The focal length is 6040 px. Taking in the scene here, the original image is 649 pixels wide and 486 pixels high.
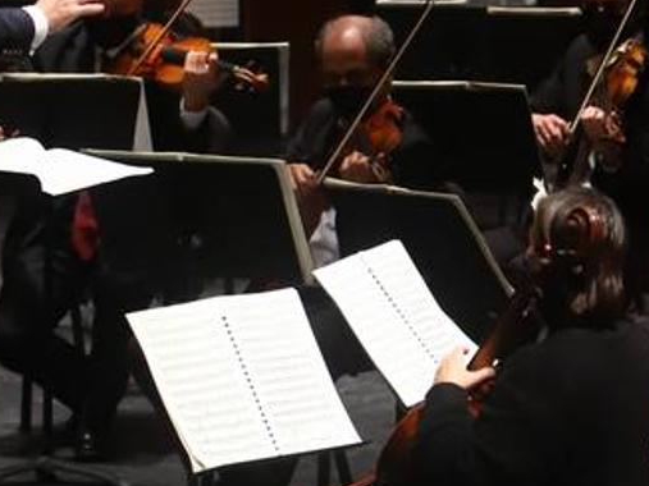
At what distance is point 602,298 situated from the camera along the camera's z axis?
851 cm

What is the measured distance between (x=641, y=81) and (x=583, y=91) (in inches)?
15.9

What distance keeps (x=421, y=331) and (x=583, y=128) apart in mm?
5458

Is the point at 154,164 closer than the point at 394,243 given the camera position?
No

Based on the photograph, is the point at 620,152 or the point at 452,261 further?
the point at 620,152

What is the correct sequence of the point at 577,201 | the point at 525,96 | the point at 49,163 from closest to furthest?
the point at 577,201, the point at 49,163, the point at 525,96

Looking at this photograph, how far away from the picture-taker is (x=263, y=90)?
51.0ft

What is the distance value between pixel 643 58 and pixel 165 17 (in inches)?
48.1

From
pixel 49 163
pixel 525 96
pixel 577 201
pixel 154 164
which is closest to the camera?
pixel 577 201

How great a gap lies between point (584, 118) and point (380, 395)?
162 cm

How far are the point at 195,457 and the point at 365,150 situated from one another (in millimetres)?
5380

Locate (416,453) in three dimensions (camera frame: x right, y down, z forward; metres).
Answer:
(0.13, 0.29, 8.43)

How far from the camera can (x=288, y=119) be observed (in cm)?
2445

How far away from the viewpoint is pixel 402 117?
14180 millimetres

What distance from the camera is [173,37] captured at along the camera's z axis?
49.4 ft

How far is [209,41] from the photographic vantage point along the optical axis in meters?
15.2

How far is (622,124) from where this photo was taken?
15367mm

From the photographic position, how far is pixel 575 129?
15.3m

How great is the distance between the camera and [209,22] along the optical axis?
2326 centimetres

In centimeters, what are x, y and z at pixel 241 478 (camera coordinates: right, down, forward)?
(-16, 46, 1182)

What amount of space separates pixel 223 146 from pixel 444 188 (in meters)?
0.79

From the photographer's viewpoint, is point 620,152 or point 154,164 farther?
point 620,152

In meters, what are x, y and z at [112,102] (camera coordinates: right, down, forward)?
(-0.48, -0.32, 13.68)
